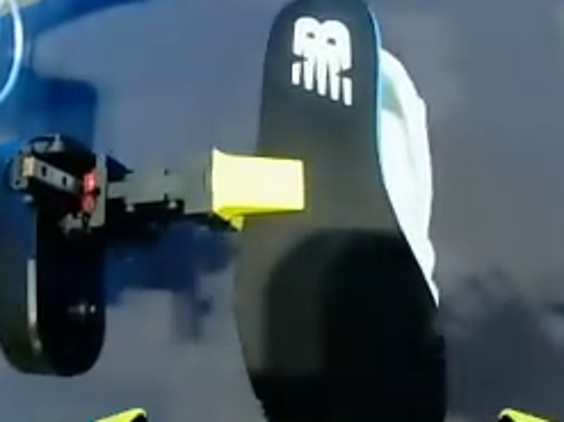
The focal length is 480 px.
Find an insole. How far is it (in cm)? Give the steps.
Position in the image: (336, 306)
Endpoints: (236, 272), (402, 238)
Span in pixels = sqrt((402 - 236)^2 + (272 - 238)^2) = 169 px
Actual span: about 7.3 cm
Distance from the camera = focal length * actual span / span in pixels = 480 * 7.3 / 169 = 20.7 cm
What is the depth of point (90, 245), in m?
0.21
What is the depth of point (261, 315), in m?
0.20
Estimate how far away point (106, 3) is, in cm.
51.2
